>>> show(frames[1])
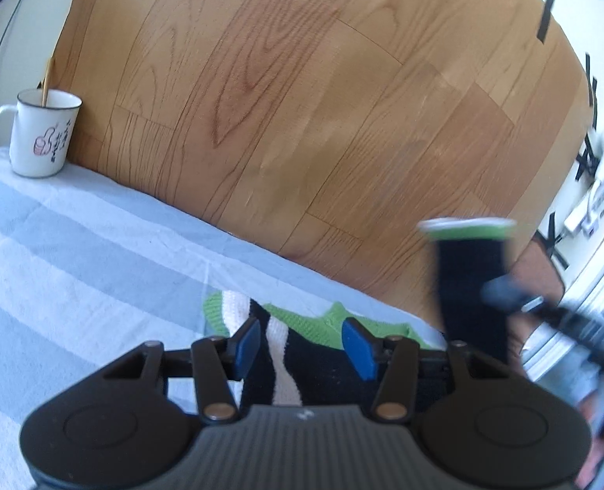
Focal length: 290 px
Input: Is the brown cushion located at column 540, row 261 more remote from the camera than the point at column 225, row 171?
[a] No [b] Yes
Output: [b]
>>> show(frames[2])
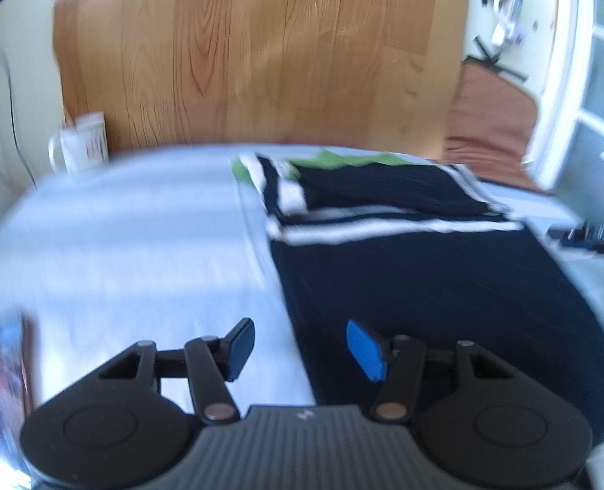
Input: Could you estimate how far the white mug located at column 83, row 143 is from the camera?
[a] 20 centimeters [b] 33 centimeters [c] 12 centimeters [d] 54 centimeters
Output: [b]
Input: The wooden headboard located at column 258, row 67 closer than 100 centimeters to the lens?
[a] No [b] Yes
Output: [b]
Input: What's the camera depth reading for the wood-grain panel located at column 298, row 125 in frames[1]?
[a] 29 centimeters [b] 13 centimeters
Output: [a]
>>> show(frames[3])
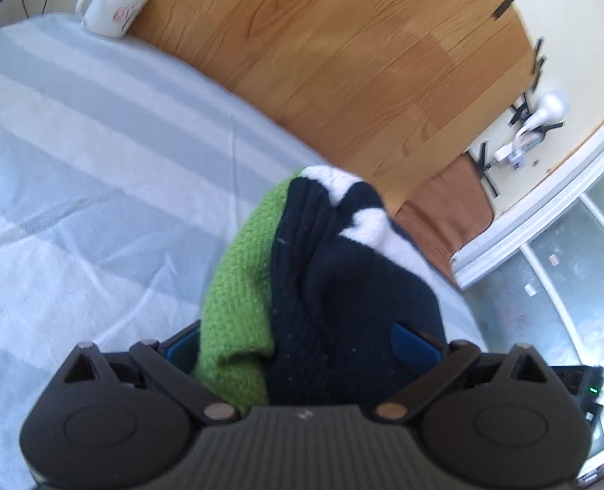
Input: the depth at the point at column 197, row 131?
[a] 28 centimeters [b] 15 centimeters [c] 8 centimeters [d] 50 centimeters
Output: [a]
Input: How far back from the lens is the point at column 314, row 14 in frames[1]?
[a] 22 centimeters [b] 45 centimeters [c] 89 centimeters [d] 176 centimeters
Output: [a]
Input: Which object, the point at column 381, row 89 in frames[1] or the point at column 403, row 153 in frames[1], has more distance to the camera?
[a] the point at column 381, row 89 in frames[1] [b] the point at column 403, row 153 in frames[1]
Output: [b]
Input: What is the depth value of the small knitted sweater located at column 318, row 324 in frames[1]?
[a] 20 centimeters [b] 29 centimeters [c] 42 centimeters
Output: [b]
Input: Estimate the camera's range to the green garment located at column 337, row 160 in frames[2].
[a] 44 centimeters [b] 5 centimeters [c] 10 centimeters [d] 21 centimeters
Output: [a]
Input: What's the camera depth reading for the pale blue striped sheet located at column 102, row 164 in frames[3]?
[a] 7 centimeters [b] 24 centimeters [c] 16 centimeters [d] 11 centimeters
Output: [c]
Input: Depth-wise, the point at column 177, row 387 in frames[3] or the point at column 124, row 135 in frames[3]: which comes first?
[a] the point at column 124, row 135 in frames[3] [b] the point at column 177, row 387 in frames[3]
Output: [b]
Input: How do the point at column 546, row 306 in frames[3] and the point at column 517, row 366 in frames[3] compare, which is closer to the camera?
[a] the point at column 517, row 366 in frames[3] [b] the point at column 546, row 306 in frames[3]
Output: [a]
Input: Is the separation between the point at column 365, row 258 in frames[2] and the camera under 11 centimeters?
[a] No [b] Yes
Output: [a]
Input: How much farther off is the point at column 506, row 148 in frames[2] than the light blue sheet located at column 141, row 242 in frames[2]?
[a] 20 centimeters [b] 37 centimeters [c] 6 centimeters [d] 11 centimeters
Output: [b]
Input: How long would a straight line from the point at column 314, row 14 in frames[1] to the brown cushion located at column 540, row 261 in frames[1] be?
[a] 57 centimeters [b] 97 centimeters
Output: [a]
